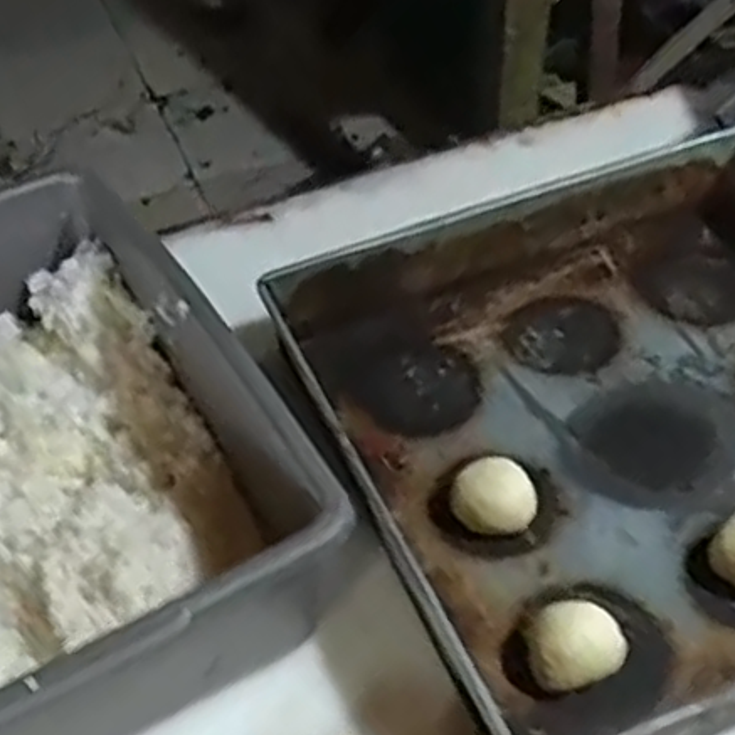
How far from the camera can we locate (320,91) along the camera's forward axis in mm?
2514

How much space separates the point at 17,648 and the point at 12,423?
6.19 inches

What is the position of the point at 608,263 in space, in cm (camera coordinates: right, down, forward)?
(18.9, -8.0, 81.0)

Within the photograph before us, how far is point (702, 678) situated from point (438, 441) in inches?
9.40

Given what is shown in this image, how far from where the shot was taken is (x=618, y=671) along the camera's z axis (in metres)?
0.553

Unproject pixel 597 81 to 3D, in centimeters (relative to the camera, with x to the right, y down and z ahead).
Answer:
(40.2, -48.8, 183.9)

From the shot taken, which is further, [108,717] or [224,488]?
[224,488]

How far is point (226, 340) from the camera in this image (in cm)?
60.4

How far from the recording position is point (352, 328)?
75.8 centimetres

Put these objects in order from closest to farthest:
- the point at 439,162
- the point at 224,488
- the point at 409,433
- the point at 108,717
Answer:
1. the point at 108,717
2. the point at 224,488
3. the point at 409,433
4. the point at 439,162

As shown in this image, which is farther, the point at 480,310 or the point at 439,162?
the point at 439,162

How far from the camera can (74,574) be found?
58.1cm

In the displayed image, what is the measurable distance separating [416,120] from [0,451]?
6.079ft

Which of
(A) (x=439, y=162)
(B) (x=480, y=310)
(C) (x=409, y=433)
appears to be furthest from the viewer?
(A) (x=439, y=162)

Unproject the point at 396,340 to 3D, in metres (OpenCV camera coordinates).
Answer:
(0.021, -0.018, 0.752)

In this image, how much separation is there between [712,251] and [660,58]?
1.602m

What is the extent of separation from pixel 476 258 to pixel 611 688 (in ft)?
1.152

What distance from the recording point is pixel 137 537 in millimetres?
592

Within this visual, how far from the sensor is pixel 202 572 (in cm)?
58.5

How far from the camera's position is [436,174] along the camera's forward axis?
90.3 centimetres

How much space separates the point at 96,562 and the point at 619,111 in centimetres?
64.1

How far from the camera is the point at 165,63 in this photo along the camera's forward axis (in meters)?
2.671

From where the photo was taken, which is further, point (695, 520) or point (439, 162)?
point (439, 162)
